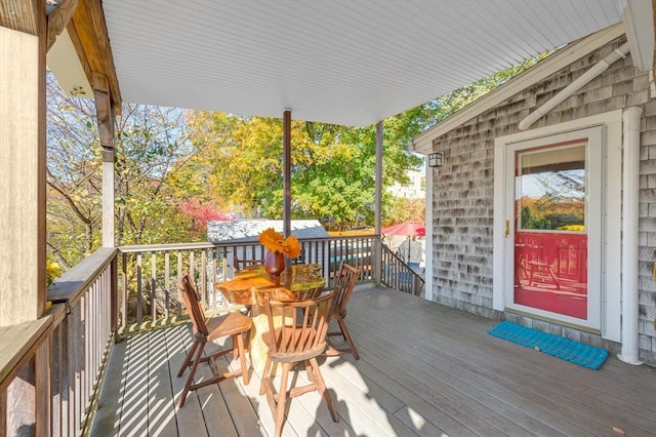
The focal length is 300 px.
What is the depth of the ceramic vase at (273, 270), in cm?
287.1
